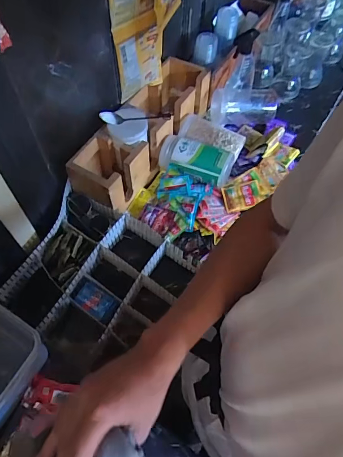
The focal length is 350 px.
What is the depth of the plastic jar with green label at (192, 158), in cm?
87.5
